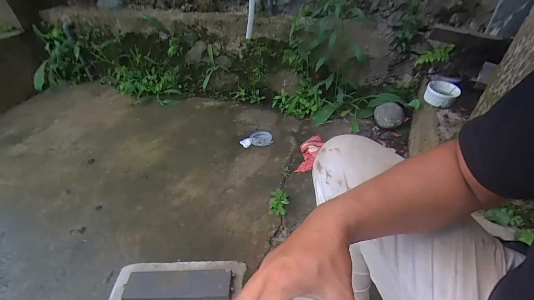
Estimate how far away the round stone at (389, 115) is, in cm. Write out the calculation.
Endpoints: (373, 115), (404, 115)
Physical size ≈ 13.0 cm
Size in pixels = 404 - 373 = 31 px
Focal length ≈ 260 px
Depth = focal length * physical size / size in pixels = 260 * 13.0 / 31 = 109.0 cm
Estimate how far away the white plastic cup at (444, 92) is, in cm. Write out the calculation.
Endpoints: (423, 94), (460, 94)
Physical size ≈ 12.8 cm
Size in pixels = 460 - 423 = 37 px
Depth = focal length * physical size / size in pixels = 260 * 12.8 / 37 = 89.9 cm
